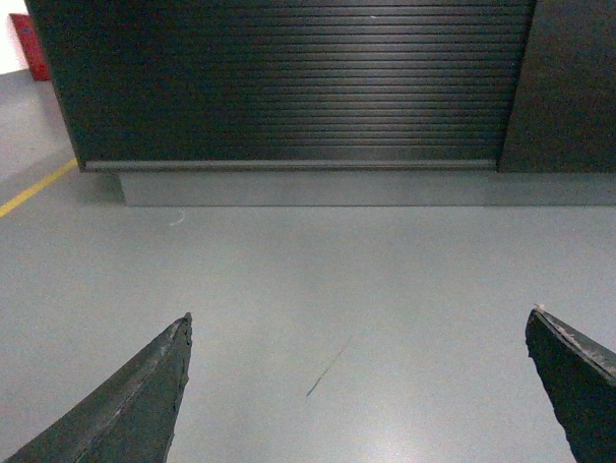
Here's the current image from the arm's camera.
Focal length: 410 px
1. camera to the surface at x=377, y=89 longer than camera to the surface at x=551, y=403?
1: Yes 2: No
1: Yes
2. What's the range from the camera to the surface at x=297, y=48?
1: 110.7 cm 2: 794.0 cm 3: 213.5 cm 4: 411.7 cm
1: 110.7 cm
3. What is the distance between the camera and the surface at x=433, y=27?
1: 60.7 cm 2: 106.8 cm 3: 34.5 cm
2: 106.8 cm
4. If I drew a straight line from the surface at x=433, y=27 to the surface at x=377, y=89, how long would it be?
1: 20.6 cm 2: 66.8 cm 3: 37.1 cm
1: 20.6 cm
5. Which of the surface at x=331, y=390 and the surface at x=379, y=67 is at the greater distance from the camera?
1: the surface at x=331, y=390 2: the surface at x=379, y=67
2: the surface at x=379, y=67
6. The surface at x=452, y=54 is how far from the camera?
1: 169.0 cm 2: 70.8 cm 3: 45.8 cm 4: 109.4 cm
4: 109.4 cm
